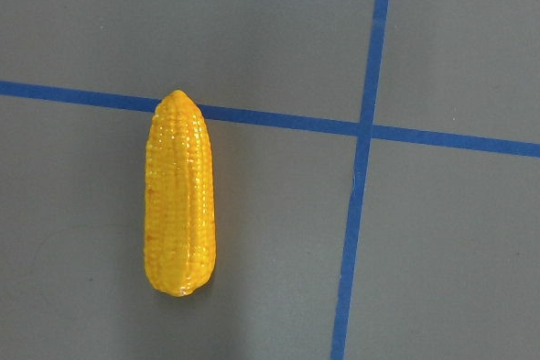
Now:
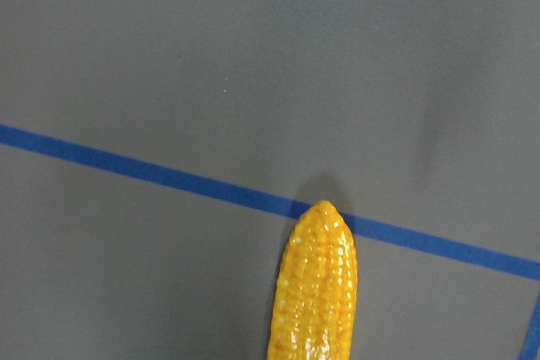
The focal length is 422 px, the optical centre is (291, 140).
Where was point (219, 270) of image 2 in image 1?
[116, 160]
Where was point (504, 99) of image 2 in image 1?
[303, 6]
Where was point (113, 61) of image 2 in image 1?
[19, 16]
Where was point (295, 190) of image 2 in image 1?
[163, 92]
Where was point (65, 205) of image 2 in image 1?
out of view
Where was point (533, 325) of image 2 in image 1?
[356, 171]
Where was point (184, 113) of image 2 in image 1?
[75, 46]
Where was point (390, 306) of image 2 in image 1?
[247, 170]
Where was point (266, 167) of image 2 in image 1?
[140, 78]
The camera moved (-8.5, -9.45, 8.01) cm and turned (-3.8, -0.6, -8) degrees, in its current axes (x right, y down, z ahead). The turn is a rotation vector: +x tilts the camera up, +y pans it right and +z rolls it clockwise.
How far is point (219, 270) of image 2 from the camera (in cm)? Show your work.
Match in image 1: (116, 160)
Lens distortion: small
Without the rotation = (116, 160) rotated by (3.8, 0.6, 8) degrees = (122, 108)
Shift in y = 108 - 270 = -162 px
Pixels from centre = 108 - 140 = -32 px
Depth = (focal length * move down - pixels from centre * move ahead) / shift = (422 * (-9.45) - (-32) * 8.01) / (-162) = (-3987.9 - (-256.32)) / (-162) = -3731.58 / (-162) = 23.0 cm
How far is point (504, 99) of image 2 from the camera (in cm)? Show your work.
Match in image 1: (303, 6)
Lens distortion: small
Without the rotation = (303, 6) rotated by (3.8, 0.6, 8) degrees = (329, -22)
Shift in x = 329 - 504 = -175 px
Pixels from centre = 329 - 291 = 38 px
Depth = (focal length * move right - pixels from centre * move ahead) / shift = (422 * (-8.5) - 38 * 8.01) / (-175) = (-3587 - 304.38) / (-175) = -3891.38 / (-175) = 22.2 cm
